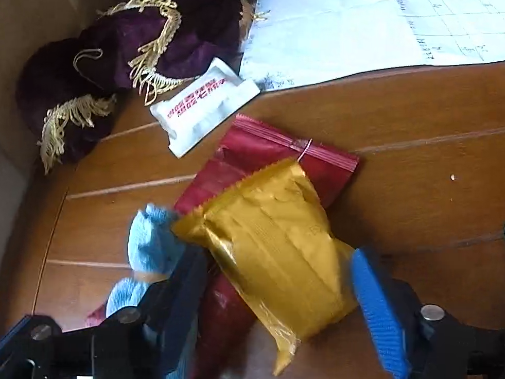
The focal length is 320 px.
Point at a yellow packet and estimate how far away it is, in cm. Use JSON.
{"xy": [267, 233], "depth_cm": 11.9}
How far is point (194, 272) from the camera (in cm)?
10.2
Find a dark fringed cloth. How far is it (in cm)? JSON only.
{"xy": [175, 19], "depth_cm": 25.5}
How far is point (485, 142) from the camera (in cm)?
15.5
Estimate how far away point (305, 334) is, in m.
0.11
